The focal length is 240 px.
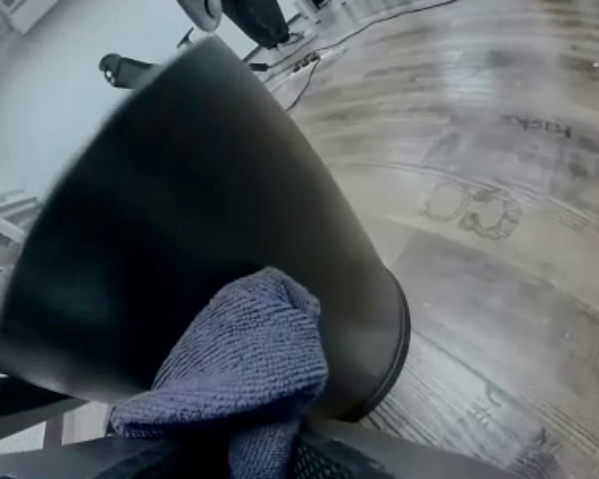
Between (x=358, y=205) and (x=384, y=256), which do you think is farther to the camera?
(x=358, y=205)

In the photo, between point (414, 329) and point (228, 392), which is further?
point (414, 329)

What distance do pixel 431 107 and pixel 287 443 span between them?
19.98 inches

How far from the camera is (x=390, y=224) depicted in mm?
307

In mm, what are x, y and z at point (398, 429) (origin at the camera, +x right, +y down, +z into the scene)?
(94, 155, 164)

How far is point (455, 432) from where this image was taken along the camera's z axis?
0.464 ft

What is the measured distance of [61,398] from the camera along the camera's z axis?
0.270ft

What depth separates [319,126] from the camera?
1.927ft

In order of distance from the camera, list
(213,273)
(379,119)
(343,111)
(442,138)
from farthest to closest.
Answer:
(343,111)
(379,119)
(442,138)
(213,273)

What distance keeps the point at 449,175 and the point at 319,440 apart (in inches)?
13.18

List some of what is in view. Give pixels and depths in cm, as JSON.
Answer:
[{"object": "cloth", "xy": [238, 352], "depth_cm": 6.7}]

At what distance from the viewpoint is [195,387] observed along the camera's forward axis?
0.058 meters

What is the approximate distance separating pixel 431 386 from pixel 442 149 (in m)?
0.304

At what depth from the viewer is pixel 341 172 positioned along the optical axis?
0.427 metres

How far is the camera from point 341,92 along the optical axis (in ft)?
2.089

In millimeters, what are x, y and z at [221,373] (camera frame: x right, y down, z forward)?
(-23, 41, 63)

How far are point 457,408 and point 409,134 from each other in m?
0.384

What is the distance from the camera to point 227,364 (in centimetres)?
6.5
